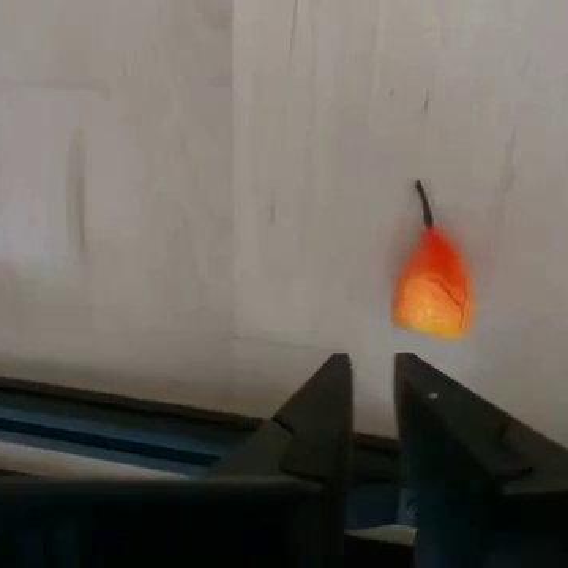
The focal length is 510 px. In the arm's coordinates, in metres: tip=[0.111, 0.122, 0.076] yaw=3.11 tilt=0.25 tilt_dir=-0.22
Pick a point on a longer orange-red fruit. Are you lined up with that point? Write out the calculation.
Longer orange-red fruit: at (433, 302)
Spot straight below the gripper: (399, 286)
Error right in the image ≈ 0.011 m
Error up in the image ≈ -0.003 m
Image right, in the arm's axes = (cos(yaw), sin(yaw)) = (cos(3.11), sin(3.11)) = (-1.000, 0.032)
Image up, in the arm's axes = (-sin(yaw), cos(yaw)) = (-0.032, -1.000)
Move = error right × image right + error up × image up = 0.011 × (-1.000, 0.032) + (-0.003) × (-0.032, -1.000) = (-0.011, 0.003) m
Goal = tip + move = (0.111, 0.122) + (-0.011, 0.003) = (0.100, 0.125) m
Distance to move = √((-0.011)² + 0.003²) = 0.011 m
Lined up (within 0.02 m)? 0.011 < 0.02, so yes
